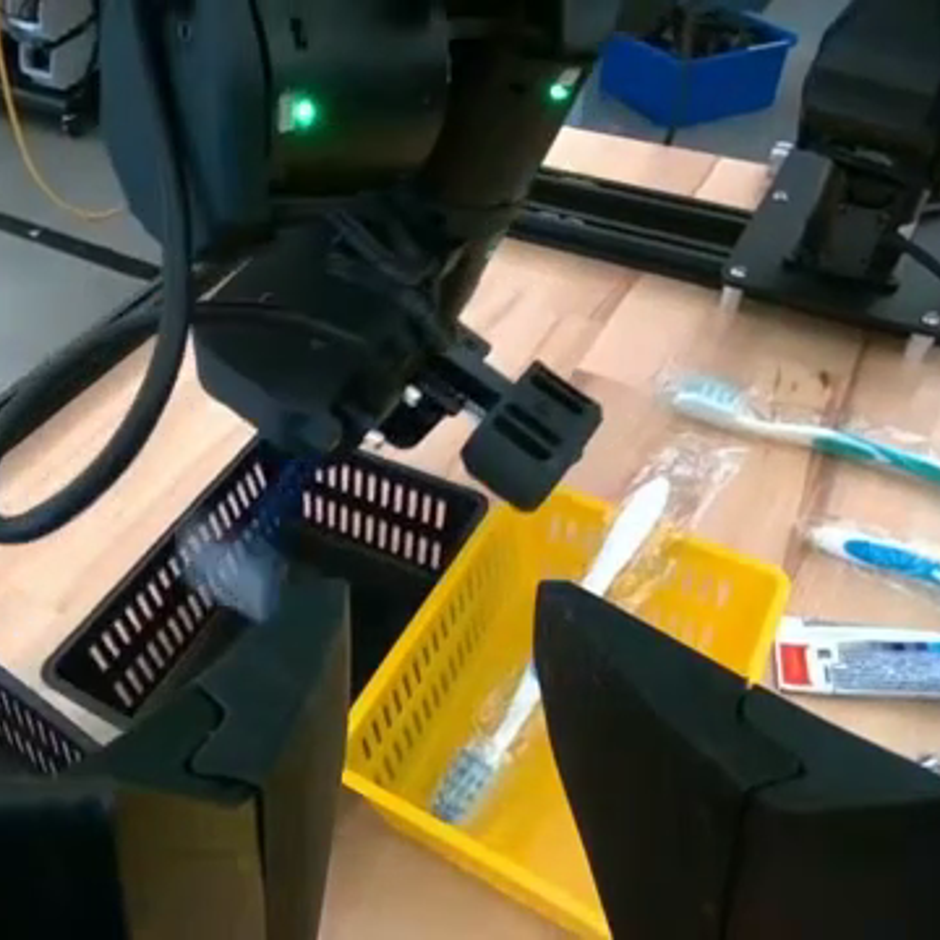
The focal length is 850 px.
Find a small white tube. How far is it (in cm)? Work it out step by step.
Position in the image: (836, 661)
Opposite edges: (921, 697), (927, 632)
Size in pixels = sqrt((927 - 921)^2 + (697 - 632)^2) = 65 px
Actual size: about 2.7 cm
Distance = focal length * actual size / size in pixels = 850 * 2.7 / 65 = 35.3 cm
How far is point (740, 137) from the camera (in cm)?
241.5
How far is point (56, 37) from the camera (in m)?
2.719
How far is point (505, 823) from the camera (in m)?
0.311
